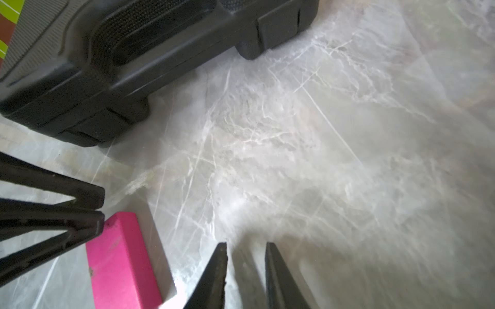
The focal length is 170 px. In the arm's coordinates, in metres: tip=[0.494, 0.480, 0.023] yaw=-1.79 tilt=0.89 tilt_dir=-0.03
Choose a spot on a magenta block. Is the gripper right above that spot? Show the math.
Magenta block: at (121, 272)
Going straight down, the gripper lands at: (249, 252)
Offset right in the picture ≈ -0.075 m
Offset up in the picture ≈ -0.010 m
Picture right, in the arm's axes = (cos(yaw), sin(yaw)) = (cos(-1.79), sin(-1.79)) = (-0.217, -0.976)
Picture up, in the arm's axes = (-sin(yaw), cos(yaw)) = (0.976, -0.217)
Move = offset right × picture right + offset up × picture up = -0.075 × (-0.217, -0.976) + (-0.010) × (0.976, -0.217) = (0.007, 0.075) m
Target = tip + move = (0.494, 0.480) + (0.007, 0.075) = (0.501, 0.555) m
Distance to move = √(0.007² + 0.075²) = 0.075 m
Lined up (within 0.02 m)? 0.075 ≥ 0.02, so no
